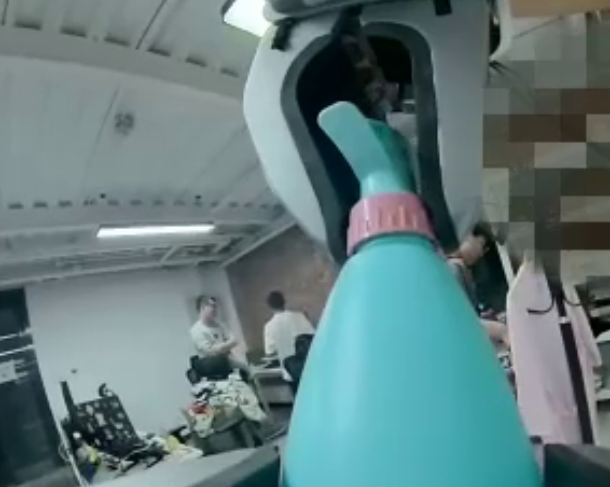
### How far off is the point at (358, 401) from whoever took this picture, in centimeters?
7

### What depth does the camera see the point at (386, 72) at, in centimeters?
14

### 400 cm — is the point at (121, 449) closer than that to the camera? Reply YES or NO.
YES.

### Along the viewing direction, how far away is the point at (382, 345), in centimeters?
7

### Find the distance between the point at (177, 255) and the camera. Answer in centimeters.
520

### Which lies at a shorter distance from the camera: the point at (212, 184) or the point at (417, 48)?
point at (417, 48)

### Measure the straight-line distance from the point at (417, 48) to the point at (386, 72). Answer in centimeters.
3

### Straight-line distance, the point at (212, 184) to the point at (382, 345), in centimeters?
386

